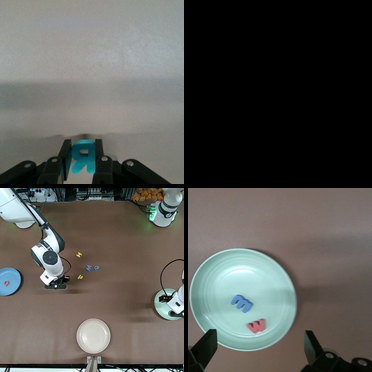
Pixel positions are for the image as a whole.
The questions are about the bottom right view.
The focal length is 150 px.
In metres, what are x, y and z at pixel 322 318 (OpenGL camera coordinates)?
(0.084, -0.076, -0.298)

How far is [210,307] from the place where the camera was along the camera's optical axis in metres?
0.291

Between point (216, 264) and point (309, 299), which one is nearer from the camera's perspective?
point (216, 264)

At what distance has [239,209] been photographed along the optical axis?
0.854 feet

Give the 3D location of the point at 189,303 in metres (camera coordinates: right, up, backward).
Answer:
(-0.192, -0.049, -0.300)

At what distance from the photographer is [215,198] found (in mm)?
257

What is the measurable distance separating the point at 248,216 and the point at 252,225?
1.6cm

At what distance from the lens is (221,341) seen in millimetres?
290

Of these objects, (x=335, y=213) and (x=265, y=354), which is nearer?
(x=335, y=213)

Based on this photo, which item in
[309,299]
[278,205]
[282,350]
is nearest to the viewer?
[278,205]

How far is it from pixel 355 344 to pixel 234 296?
26.2 cm

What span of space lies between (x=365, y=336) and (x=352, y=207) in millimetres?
244

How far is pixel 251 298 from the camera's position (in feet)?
0.948

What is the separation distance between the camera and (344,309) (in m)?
0.293

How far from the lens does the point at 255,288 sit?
28.4cm

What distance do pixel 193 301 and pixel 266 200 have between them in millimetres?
229

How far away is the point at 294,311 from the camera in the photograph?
0.267m
